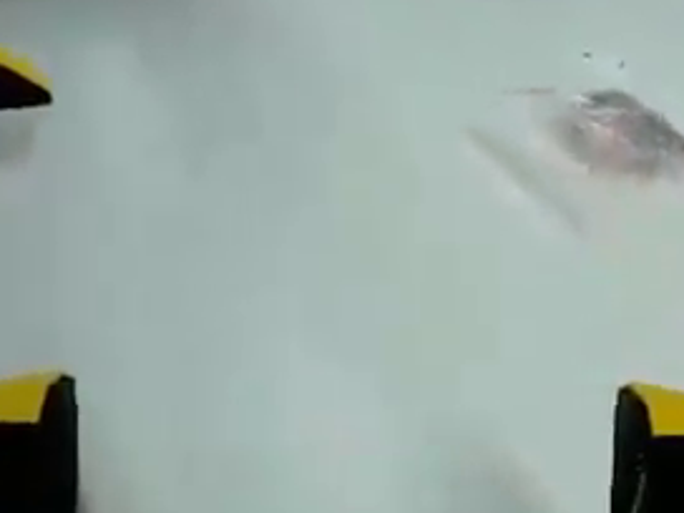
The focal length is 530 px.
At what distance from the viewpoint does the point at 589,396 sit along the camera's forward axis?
173 millimetres

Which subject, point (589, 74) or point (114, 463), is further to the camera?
point (589, 74)

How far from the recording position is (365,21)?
40.6 cm

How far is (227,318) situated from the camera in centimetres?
18.8

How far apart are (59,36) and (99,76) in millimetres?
97

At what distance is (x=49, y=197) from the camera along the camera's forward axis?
22.2cm

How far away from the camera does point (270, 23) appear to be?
0.388 meters

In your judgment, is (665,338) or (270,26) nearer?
(665,338)

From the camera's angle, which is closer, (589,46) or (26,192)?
(26,192)

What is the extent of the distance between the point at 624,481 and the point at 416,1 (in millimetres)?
472

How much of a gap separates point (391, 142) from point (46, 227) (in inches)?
7.05

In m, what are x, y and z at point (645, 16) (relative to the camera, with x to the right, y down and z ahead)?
(0.377, -0.273, 0.524)

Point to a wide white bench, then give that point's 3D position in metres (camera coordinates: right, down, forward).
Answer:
(325,275), at (-0.006, 0.007, 0.208)

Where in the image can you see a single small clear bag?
[597, 132]

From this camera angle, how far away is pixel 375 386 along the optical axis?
17.4cm

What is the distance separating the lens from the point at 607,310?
0.202 metres

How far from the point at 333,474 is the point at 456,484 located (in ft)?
0.121

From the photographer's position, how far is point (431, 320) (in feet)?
0.641

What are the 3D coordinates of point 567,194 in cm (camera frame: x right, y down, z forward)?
(11.6, -2.8, 25.7)
